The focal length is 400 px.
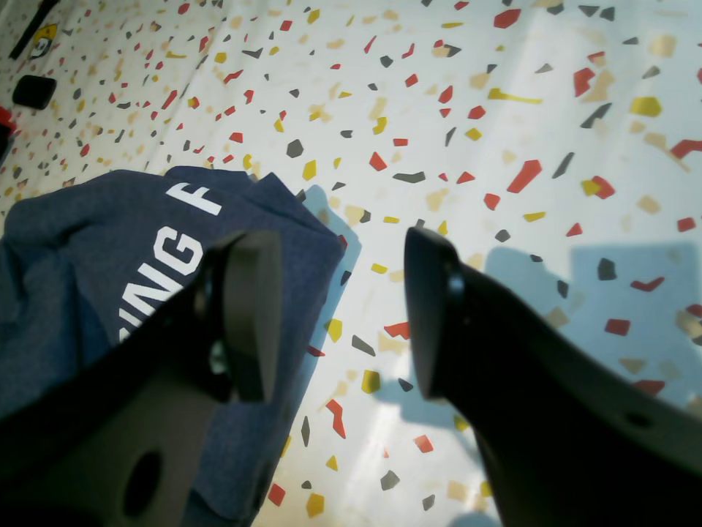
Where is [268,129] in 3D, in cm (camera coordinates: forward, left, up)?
(29.3, 6.1, 9.8)

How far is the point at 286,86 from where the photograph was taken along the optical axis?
0.299 metres

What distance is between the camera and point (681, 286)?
185mm

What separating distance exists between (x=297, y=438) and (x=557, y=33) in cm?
28.0

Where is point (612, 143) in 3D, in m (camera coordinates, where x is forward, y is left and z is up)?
(0.212, -0.136, 0.062)

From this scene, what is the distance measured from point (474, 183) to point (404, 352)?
10.3 cm

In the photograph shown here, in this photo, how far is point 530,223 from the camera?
8.44 inches

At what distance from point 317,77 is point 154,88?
18.1 centimetres

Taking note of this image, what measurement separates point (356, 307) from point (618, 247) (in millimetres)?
135

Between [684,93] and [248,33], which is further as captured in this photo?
[248,33]

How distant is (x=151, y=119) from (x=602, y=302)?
376 millimetres

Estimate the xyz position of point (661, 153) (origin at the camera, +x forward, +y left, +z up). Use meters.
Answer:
(0.203, -0.155, 0.055)

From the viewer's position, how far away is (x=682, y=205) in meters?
0.194

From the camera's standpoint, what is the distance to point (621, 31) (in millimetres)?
228

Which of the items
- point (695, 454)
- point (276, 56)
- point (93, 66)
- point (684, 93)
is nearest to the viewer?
point (695, 454)

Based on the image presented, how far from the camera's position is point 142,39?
1.311ft

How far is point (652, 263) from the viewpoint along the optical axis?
0.191 meters

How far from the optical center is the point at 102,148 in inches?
15.27

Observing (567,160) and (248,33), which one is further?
(248,33)

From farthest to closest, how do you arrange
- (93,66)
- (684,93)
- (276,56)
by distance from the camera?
(93,66)
(276,56)
(684,93)

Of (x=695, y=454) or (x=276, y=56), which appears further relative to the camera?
(x=276, y=56)

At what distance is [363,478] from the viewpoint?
204 mm

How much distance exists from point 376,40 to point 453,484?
0.916ft
